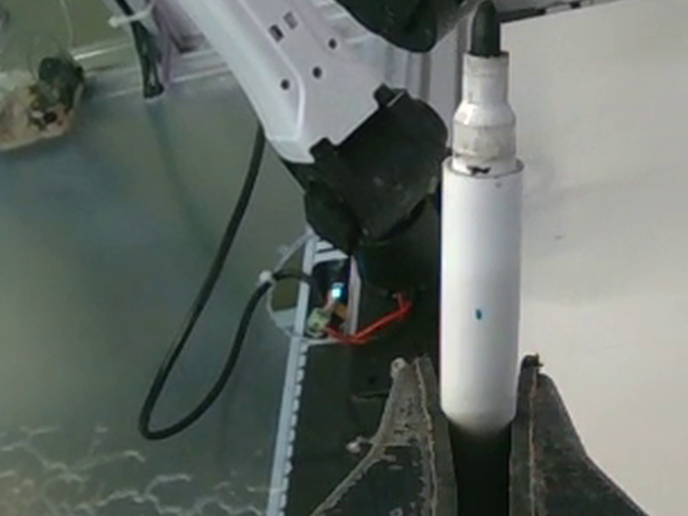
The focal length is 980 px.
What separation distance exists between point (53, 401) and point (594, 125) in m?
0.426

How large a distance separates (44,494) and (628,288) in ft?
1.310

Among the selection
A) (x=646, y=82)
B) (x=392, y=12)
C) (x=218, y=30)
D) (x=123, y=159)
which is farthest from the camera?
(x=123, y=159)

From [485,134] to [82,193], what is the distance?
2.557 ft

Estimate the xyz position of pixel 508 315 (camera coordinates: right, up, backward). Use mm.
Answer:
(19, -7, -109)

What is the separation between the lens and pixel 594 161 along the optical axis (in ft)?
2.182

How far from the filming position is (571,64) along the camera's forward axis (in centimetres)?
73.3

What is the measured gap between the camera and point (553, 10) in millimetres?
827

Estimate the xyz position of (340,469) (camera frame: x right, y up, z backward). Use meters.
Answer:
(0.000, -0.126, -0.588)

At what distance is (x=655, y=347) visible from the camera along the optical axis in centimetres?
56.0

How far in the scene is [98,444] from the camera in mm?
674

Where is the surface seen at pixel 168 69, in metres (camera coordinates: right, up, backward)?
(-0.150, 0.167, -0.901)

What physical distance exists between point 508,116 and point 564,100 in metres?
0.638

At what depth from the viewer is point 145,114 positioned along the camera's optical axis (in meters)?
0.883

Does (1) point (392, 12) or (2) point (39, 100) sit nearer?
(1) point (392, 12)

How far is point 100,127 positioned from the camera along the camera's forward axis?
894mm

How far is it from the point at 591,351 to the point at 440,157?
148 mm

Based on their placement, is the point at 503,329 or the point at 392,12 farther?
the point at 392,12

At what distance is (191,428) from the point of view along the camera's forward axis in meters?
0.652

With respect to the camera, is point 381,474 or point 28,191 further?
point 28,191

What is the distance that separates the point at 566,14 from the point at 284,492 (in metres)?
0.434

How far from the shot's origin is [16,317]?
781mm

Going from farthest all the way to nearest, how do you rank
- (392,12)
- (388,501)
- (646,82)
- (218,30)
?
(646,82) > (218,30) > (392,12) > (388,501)
